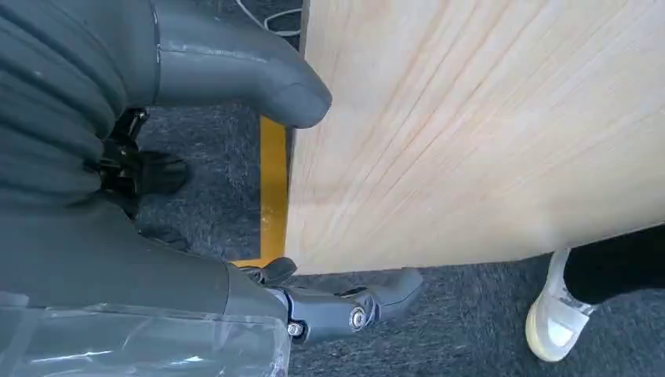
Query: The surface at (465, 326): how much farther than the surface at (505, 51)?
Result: 0.628 m
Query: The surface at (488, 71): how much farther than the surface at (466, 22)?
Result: 0.028 m
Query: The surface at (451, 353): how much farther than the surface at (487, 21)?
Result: 0.614 m
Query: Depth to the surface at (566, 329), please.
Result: 0.733 m
